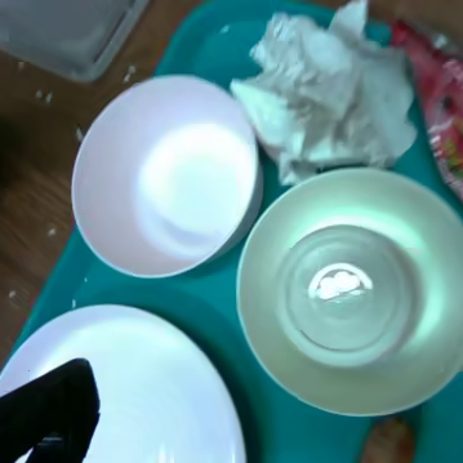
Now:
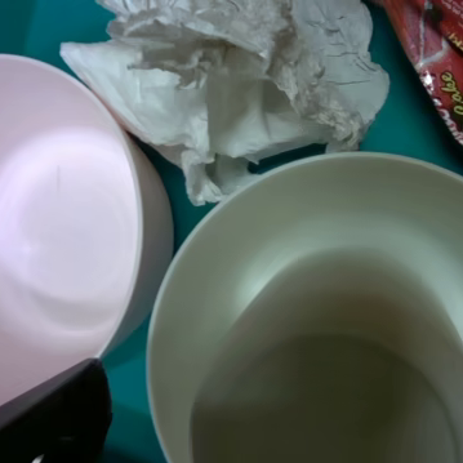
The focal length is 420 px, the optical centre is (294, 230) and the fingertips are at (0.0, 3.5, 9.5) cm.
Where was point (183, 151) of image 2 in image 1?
[282, 152]
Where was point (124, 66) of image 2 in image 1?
[264, 100]
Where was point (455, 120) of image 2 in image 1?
[449, 166]
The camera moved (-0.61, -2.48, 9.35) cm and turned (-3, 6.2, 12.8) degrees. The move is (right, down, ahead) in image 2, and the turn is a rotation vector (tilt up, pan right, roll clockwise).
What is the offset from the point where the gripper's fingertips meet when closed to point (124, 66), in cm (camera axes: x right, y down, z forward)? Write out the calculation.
Match in image 1: (264, 100)
Lens distortion: small
Corrected for the turn = (264, 100) rotated by (3, -6.2, -12.8) degrees = (185, 89)
Disparity in x = 185 − 124 = 61 px
Pixels from centre = 185 − 294 = -109 px
Depth = (focal length × move right − pixels from centre × move ahead) / disparity = (420 × (-0.61) − (-109) × 9.35) / 61 = (-256.2 − (-1019.15)) / 61 = 762.95 / 61 = 12.5 cm
Right of the camera = (x − centre x) × depth / focal length = (124 − 294) × 12.5 / 420 = -5.1 cm
Down from the camera = (y − centre y) × depth / focal length = (66 − 230) × 12.5 / 420 = -4.9 cm
From the fingertips = (right, down, depth) − fingertips = (-5.1, -4.9, 12.5) − (0.0, 3.5, 9.5) = (-5.1, -8.4, 3.0) cm
Between the fingers? no
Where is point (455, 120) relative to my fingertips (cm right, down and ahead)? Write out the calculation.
Match in image 1: (449, 166)
Lens distortion: small
Corrected for the turn = (449, 166) rotated by (3, -6.2, -12.8) degrees = (381, 119)
Disparity in x = 381 − 455 = -74 px
Pixels from centre = 381 − 294 = 87 px
Depth = (focal length × move right − pixels from centre × move ahead) / disparity = (420 × (-0.61) − 87 × 9.35) / (-74) = (-256.2 − 813.45) / (-74) = -1069.65 / (-74) = 14.5 cm
Right of the camera = (x − centre x) × depth / focal length = (455 − 294) × 14.5 / 420 = 5.6 cm
Down from the camera = (y − centre y) × depth / focal length = (120 − 230) × 14.5 / 420 = -3.8 cm
From the fingertips = (right, down, depth) − fingertips = (5.6, -3.8, 14.5) − (0.0, 3.5, 9.5) = (5.6, -7.3, 5.0) cm
Between the fingers? no
